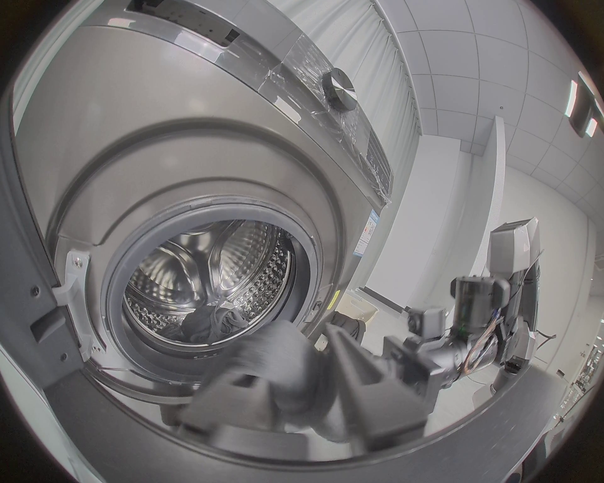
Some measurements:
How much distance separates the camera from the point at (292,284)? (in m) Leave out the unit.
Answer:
0.36
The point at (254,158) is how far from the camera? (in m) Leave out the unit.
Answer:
0.15
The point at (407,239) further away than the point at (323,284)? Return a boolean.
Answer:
true
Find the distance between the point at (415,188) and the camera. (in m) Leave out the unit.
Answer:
2.15
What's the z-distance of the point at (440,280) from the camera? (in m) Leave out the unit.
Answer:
1.88
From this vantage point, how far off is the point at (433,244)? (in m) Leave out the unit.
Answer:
1.94
